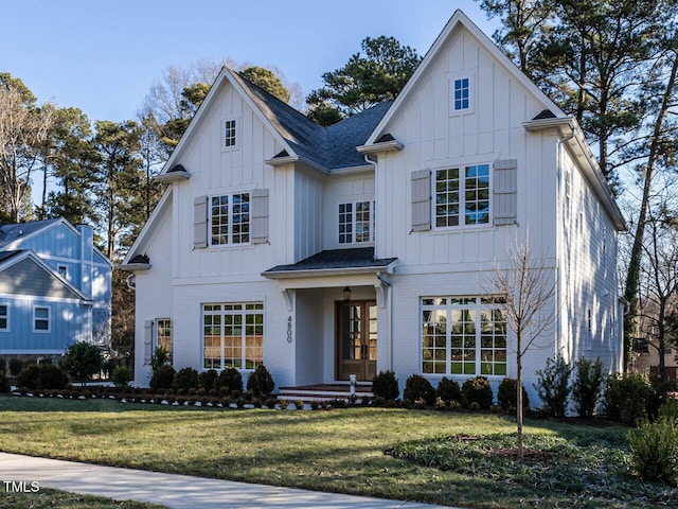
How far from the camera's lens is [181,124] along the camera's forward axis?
120ft

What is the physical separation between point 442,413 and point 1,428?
7.70 metres

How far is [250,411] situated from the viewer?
13.3 metres

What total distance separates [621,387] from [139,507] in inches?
397

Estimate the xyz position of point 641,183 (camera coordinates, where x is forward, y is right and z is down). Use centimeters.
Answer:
(2856, 1230, -286)

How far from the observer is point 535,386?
14141 mm

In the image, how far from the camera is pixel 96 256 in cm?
3659

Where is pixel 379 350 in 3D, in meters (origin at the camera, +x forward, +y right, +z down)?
(16.22, 0.94, 2.21)

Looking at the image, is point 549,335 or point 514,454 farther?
point 549,335

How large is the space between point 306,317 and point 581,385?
686cm

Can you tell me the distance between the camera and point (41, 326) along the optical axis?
30.1 m

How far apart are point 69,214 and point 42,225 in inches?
282

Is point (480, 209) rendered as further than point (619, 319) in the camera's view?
No

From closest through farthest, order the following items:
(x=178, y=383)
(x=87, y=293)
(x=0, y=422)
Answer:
(x=0, y=422) → (x=178, y=383) → (x=87, y=293)

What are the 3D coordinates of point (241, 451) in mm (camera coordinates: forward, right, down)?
(9086, -1268, 2542)

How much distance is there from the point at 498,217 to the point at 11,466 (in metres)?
10.4

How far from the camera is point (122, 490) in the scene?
7.17 meters

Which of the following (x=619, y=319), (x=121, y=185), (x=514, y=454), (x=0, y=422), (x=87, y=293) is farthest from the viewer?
(x=121, y=185)

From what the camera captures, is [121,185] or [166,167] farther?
[121,185]

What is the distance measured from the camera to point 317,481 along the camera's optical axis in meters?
7.42

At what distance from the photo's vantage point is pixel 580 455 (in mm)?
8883

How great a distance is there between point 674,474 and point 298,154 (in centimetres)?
1182

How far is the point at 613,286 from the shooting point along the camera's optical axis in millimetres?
24172
